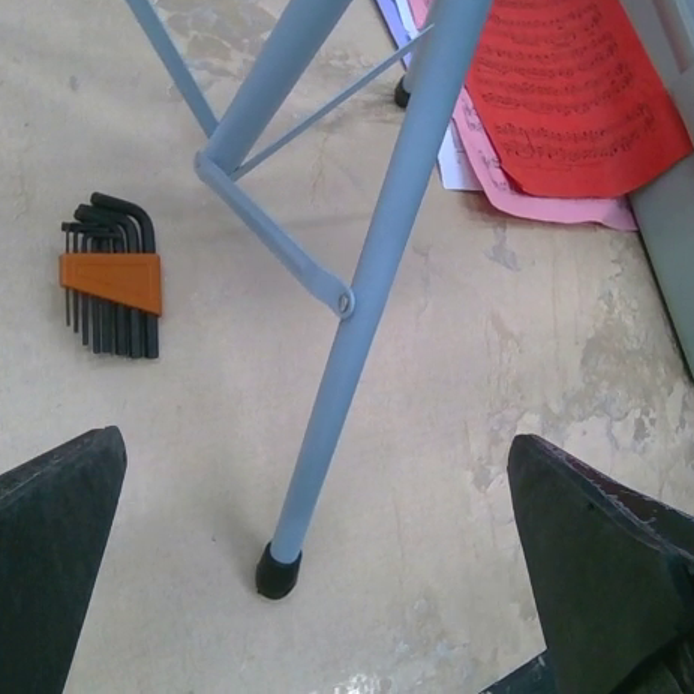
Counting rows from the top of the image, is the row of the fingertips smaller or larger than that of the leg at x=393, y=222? Larger.
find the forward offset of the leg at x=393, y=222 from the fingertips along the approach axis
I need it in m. 0.086 m.
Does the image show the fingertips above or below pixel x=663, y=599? Above.
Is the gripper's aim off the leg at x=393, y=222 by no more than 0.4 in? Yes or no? No.
